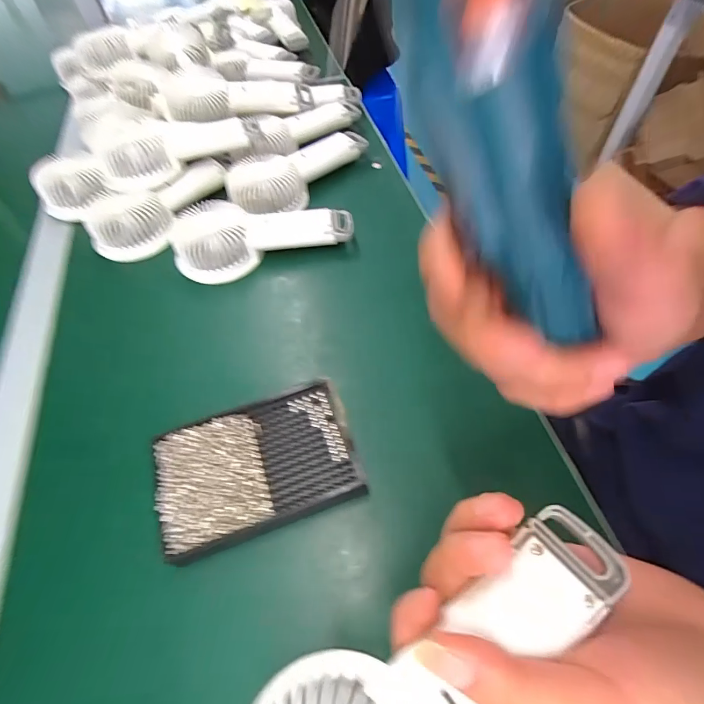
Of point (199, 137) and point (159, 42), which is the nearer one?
point (199, 137)

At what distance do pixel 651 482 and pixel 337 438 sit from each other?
24.3 centimetres

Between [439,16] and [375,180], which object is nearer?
[439,16]

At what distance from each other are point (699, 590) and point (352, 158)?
487 mm

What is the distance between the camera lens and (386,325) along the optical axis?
1.194 ft

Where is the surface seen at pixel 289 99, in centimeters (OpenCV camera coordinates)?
(-7.9, -32.0, 50.8)

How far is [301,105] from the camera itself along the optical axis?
513 mm

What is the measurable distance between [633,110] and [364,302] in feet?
3.577

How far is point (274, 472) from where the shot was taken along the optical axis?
0.285m

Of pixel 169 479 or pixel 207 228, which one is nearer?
pixel 169 479

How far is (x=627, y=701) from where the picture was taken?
125mm

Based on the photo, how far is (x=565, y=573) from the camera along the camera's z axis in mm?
156

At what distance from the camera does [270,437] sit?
0.300m

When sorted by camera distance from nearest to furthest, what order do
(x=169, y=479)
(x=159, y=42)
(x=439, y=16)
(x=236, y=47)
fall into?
1. (x=439, y=16)
2. (x=169, y=479)
3. (x=159, y=42)
4. (x=236, y=47)

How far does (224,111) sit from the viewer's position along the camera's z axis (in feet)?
1.617

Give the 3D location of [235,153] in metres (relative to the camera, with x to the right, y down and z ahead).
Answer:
(-0.137, -0.234, 0.473)

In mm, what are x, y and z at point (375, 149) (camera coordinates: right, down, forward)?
(29, -252, 500)

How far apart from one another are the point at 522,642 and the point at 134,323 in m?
0.408

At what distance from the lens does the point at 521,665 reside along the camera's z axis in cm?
13.3

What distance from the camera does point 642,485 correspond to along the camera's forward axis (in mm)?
310

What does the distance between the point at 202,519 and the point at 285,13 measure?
79.9 cm

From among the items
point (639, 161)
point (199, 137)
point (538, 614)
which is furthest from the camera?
point (639, 161)

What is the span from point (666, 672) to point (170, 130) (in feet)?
2.022
